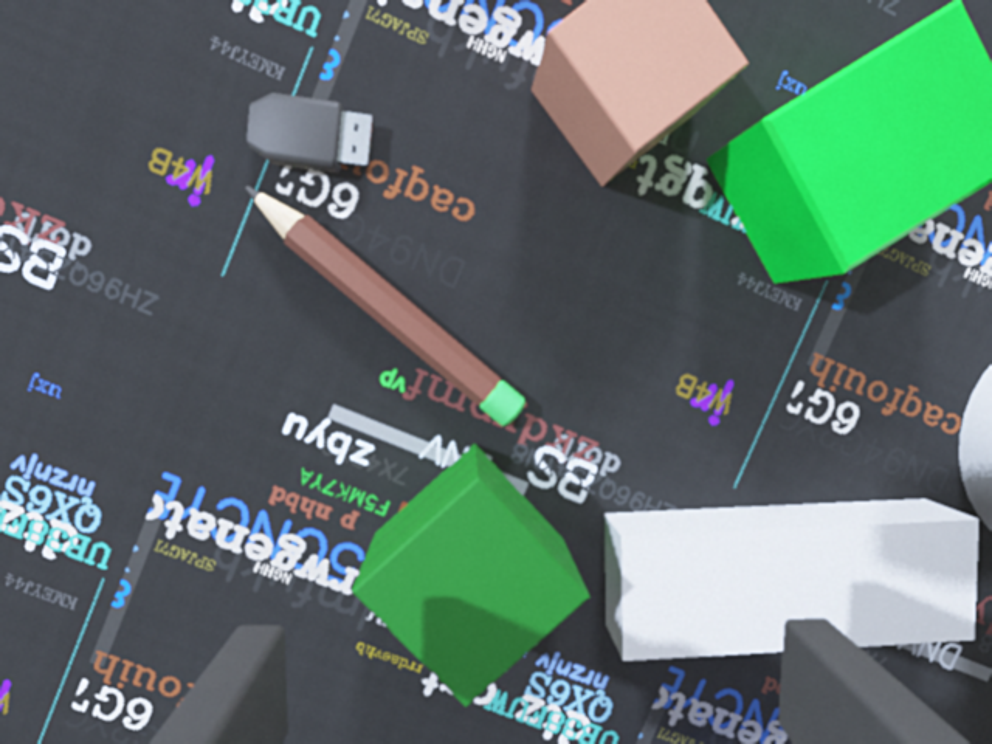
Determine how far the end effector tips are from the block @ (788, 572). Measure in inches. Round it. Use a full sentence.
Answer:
Distance from the claw tips to the block @ (788, 572) is estimated at 4 in.
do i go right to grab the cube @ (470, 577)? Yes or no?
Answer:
no
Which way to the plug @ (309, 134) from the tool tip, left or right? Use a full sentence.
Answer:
The plug @ (309, 134) lies to the gripper's left.
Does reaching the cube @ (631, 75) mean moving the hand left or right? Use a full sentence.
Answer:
Aligning the TCP with the cube @ (631, 75) requires a shift to the right.
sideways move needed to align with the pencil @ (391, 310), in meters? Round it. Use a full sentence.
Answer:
Relative to the jaws, the side-to-side position of the pencil @ (391, 310) is 0.04 m left.
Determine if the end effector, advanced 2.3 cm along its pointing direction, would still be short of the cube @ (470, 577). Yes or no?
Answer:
yes
